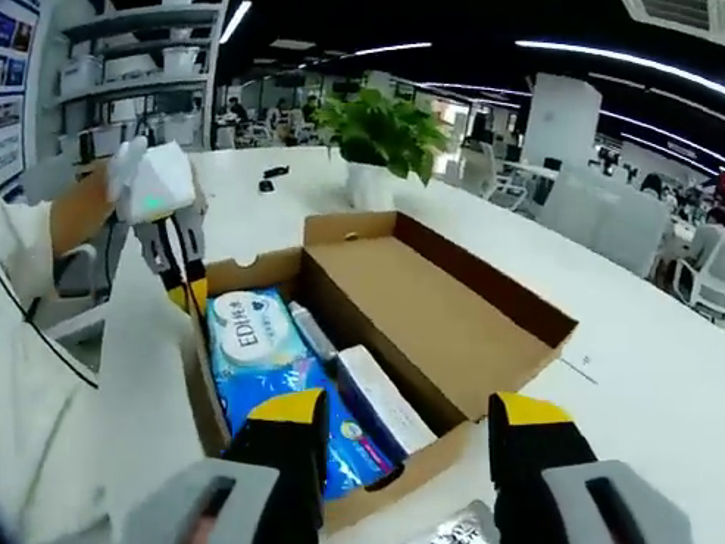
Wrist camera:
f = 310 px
> Please tell me the depth of point 477,333 as seen from the camera.
Close to 11.3 inches.
> Report the depth value at point 538,78.
I'd say 142.3 inches.
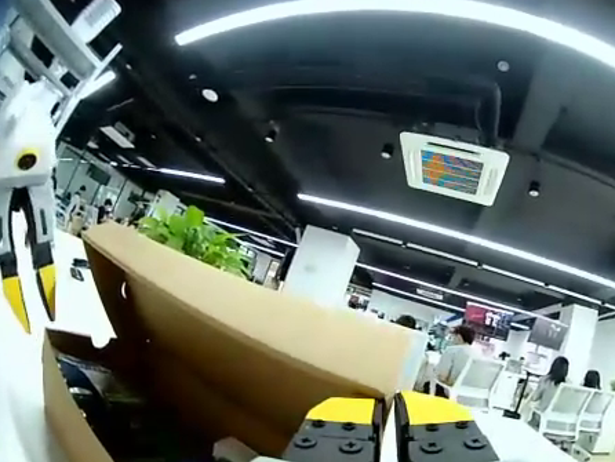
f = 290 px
> Please tell me the depth of point 337,159 as seen from the camera.
Close to 131.6 inches.
> Report the depth value at point 401,145.
I'd say 96.2 inches.
